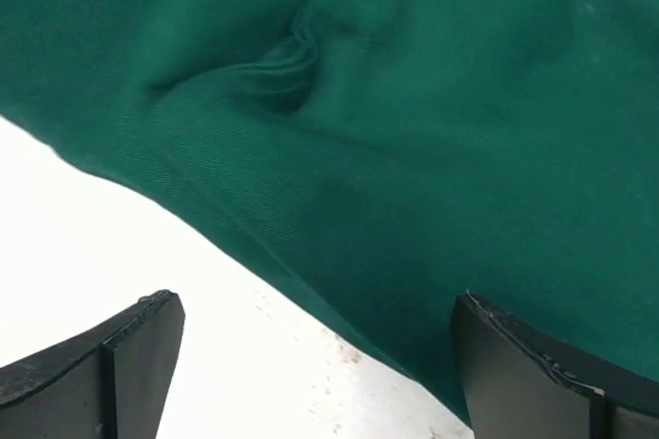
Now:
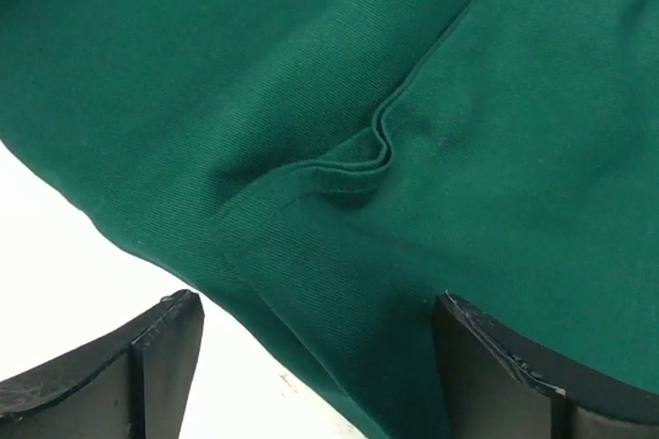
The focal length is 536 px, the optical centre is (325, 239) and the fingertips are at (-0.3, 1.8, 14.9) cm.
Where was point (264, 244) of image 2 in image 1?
[205, 146]
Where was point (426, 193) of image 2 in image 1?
[359, 93]
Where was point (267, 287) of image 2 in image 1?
[213, 186]
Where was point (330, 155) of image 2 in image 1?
[257, 60]
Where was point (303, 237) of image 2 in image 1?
[243, 141]
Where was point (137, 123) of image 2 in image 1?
[86, 50]
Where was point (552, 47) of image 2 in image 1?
out of view
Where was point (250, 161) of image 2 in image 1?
[181, 72]
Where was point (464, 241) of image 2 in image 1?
[400, 134]
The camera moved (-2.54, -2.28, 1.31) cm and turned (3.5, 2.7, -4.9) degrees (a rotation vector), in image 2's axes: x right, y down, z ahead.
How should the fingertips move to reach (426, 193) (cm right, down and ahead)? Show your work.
In image 1: (359, 93)
Lens distortion: small
Corrected for the turn = (359, 93) rotated by (-3.5, -2.7, 4.9) degrees = (344, 130)
Disparity in x = 344 - 426 = -82 px
Pixels from centre = 344 - 325 = 19 px
Depth = (focal length × move right - pixels from centre × move ahead) / disparity = (536 × (-2.54) - 19 × 1.31) / (-82) = (-1361.44 - 24.89) / (-82) = -1386.33 / (-82) = 16.9 cm
Right of the camera = (x - centre x) × depth / focal length = (426 - 325) × 16.9 / 536 = 3.2 cm
Down from the camera = (y - centre y) × depth / focal length = (193 - 239) × 16.9 / 536 = -1.5 cm
From the fingertips = (right, down, depth) - fingertips = (3.2, -1.5, 16.9) - (-0.3, 1.8, 14.9) = (3.5, -3.3, 2.0) cm
Between the fingers? no
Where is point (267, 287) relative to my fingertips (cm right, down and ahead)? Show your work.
In image 1: (213, 186)
Lens distortion: small
Corrected for the turn = (213, 186) rotated by (-3.5, -2.7, 4.9) degrees = (191, 208)
Disparity in y = 208 - 287 = -79 px
Pixels from centre = 208 - 239 = -31 px
Depth = (focal length × move down - pixels from centre × move ahead) / disparity = (536 × (-2.28) - (-31) × 1.31) / (-79) = (-1222.08 - (-40.61)) / (-79) = -1181.47 / (-79) = 15.0 cm
Right of the camera = (x - centre x) × depth / focal length = (267 - 325) × 15.0 / 536 = -1.6 cm
Down from the camera = (y - centre y) × depth / focal length = (287 - 239) × 15.0 / 536 = 1.3 cm
From the fingertips = (right, down, depth) - fingertips = (-1.6, 1.3, 15.0) - (-0.3, 1.8, 14.9) = (-1.3, -0.5, 0.1) cm
Between the fingers? yes
